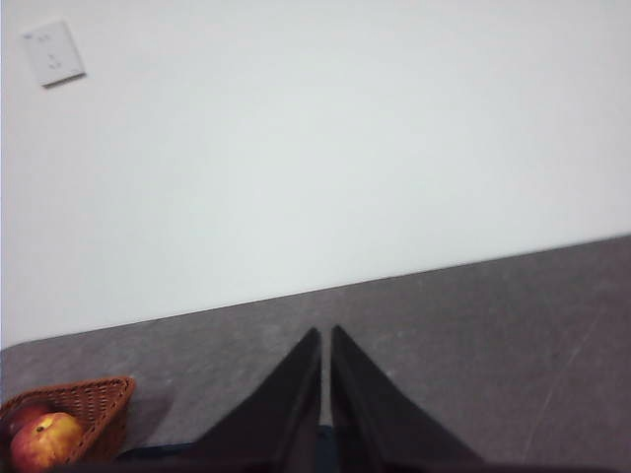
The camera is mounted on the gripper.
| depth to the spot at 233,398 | 0.575 m |
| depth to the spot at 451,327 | 0.601 m |
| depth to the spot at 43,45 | 0.730 m |
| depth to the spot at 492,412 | 0.444 m |
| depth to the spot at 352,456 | 0.088 m |
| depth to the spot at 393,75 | 0.684 m |
